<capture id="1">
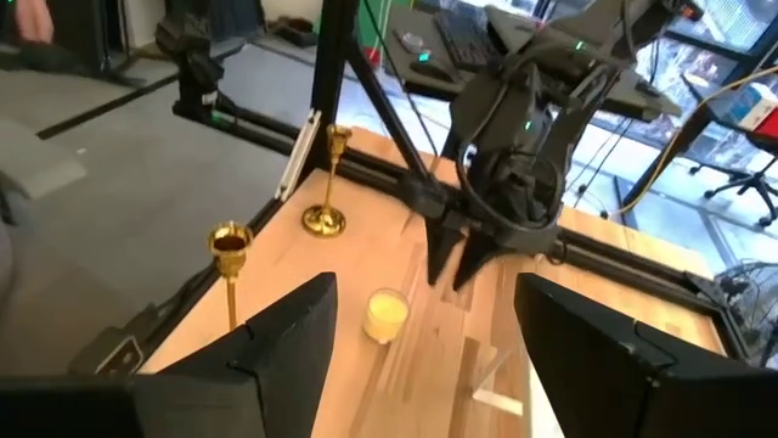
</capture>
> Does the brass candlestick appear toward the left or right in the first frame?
Left
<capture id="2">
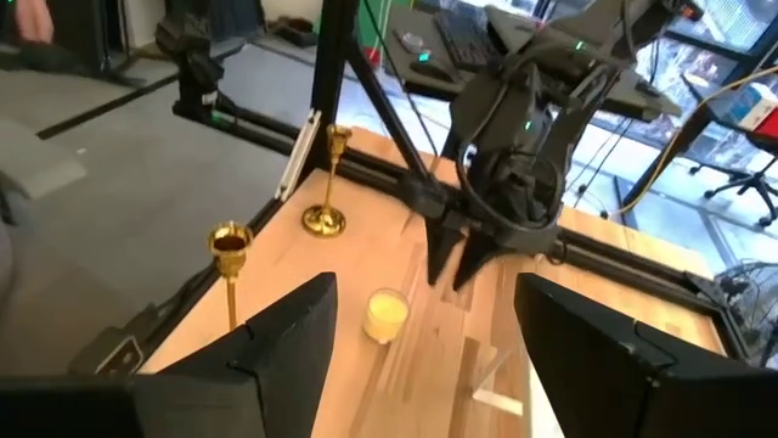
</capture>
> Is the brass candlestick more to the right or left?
Left
